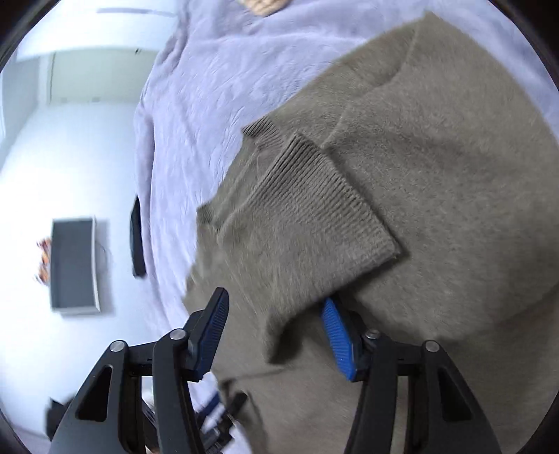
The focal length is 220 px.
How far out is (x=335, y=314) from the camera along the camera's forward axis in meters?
0.094

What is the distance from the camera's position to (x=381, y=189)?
0.319ft

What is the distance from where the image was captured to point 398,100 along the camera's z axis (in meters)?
0.083

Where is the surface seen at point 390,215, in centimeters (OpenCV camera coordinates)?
(5.7, -1.1, 9.4)

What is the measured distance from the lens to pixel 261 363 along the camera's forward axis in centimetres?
17.0

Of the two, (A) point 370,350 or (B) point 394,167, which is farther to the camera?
(B) point 394,167

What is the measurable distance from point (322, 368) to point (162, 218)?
1.448 ft

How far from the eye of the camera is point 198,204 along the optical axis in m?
0.277

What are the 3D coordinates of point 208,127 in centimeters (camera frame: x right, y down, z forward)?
(-9.2, -15.4, 26.3)

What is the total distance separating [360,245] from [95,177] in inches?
81.44

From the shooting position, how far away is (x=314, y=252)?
0.371 ft

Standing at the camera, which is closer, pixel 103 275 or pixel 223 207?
pixel 223 207

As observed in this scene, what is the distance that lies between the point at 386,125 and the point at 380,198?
3.9 cm

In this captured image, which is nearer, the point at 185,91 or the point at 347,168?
the point at 347,168

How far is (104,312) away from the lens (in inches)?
42.61

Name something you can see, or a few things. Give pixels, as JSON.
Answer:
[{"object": "dark screen", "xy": [73, 265]}]

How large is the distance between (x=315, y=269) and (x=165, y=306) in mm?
476

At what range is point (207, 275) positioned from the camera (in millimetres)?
239
